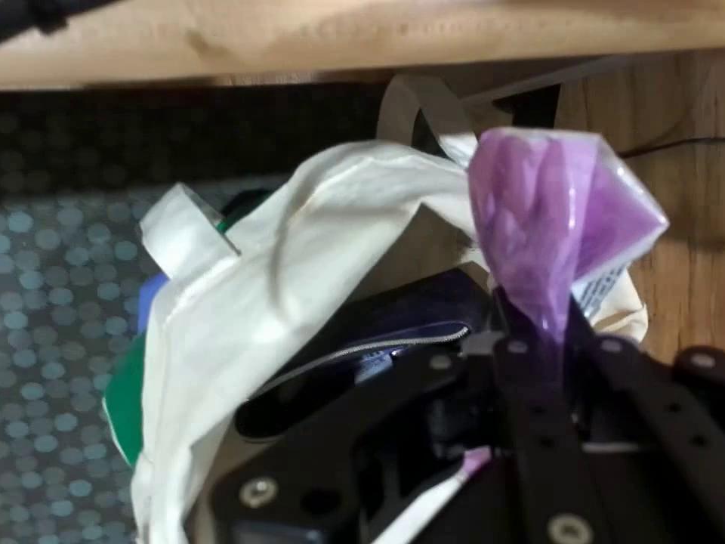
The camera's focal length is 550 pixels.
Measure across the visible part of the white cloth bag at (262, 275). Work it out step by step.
True span ≈ 26.3 cm
Edges: (142, 403), (443, 84)
Span in the image = sqrt((443 - 142)^2 + (403 - 84)^2) = 439 px
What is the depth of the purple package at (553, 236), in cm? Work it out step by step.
True span ≈ 4.5 cm
Edges: (492, 272), (643, 186)
Span in the image = sqrt((643 - 492)^2 + (272 - 186)^2) = 174 px
Depth = focal length * true span / span in the image = 550 * 4.5 / 174 = 14.2 cm
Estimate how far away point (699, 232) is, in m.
1.17
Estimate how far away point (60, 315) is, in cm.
38.1
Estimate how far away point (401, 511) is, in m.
0.12
